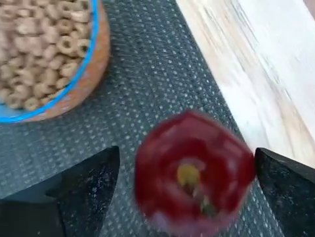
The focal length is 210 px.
the fruit at (192, 172) z distance from camera	9.6 cm
direct distance the fruit at (192, 172)–pixel (7, 225)	7.0 cm
pixel (253, 106) camera range	16.8 cm
pixel (130, 183) camera distance	18.1 cm
depth reading for pixel (7, 225)	4.2 cm
pixel (285, 144) camera range	16.1 cm
greater camera distance (pixel (5, 123), pixel (137, 218))	Pixel (5, 123)
